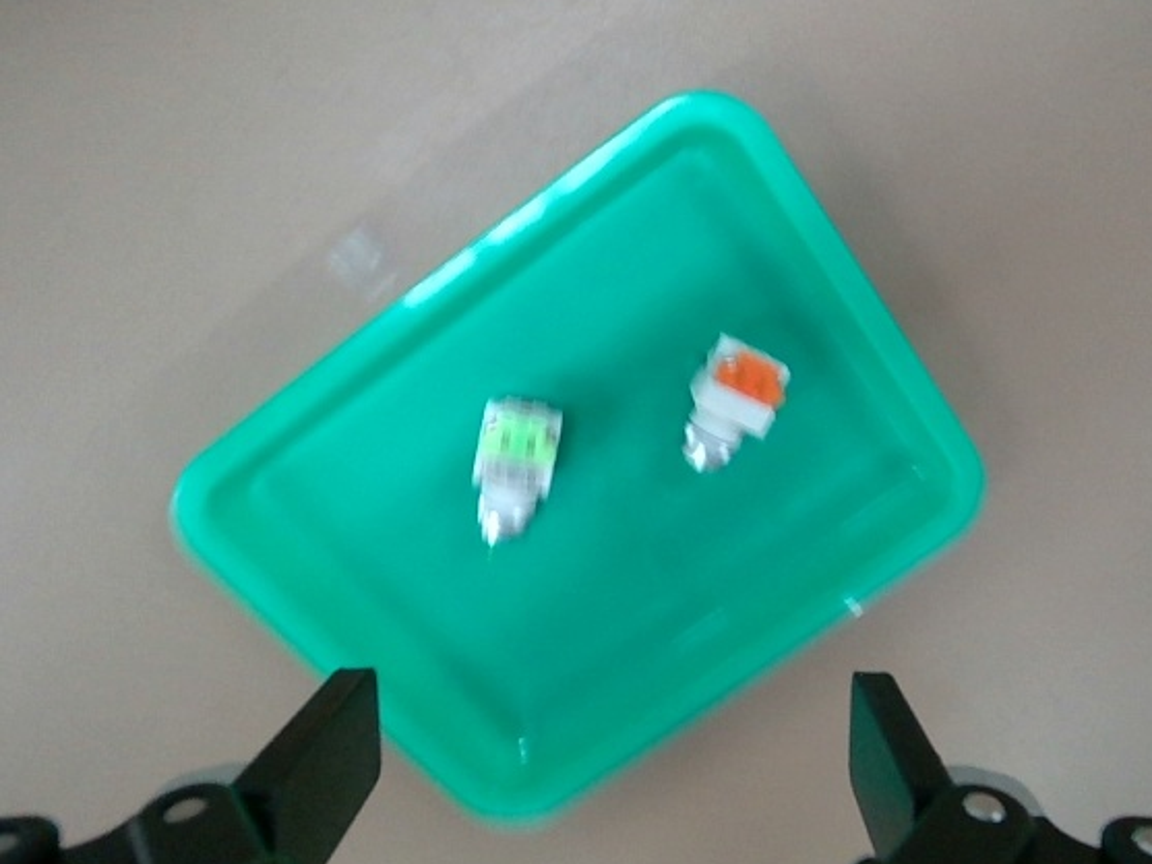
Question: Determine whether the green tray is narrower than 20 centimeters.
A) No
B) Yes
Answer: A)

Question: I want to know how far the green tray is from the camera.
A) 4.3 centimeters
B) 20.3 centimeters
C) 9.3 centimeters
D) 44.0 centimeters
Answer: D)

